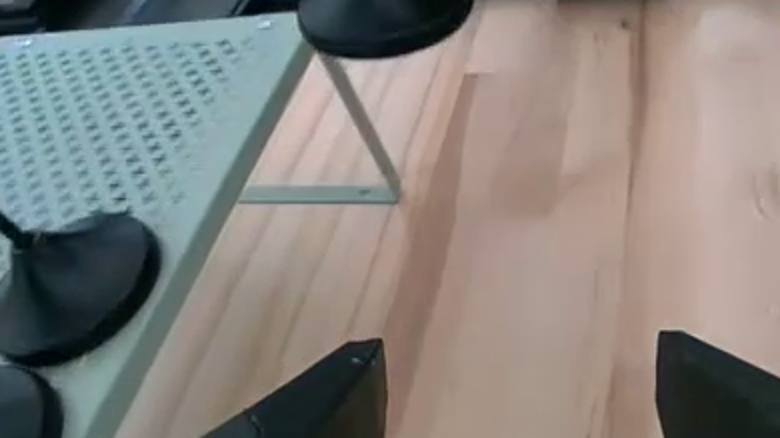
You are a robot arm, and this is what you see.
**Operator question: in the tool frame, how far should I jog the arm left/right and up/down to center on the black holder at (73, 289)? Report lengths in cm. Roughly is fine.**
left 15 cm, down 4 cm

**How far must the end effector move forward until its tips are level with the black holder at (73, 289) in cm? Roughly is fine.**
~11 cm

